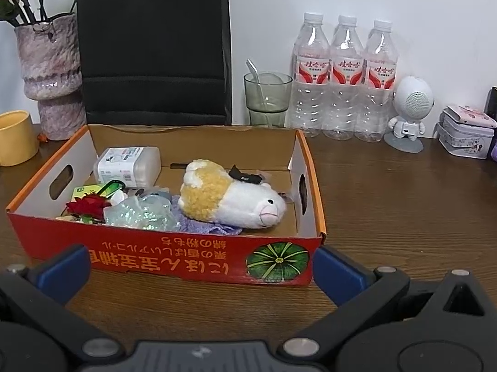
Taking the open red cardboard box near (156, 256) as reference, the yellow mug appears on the left side in the photo.
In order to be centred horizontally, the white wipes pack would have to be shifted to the right.
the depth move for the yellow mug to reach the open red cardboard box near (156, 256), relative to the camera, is closer
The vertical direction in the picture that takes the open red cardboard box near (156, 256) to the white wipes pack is up.
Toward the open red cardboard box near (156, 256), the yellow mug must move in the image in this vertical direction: down.
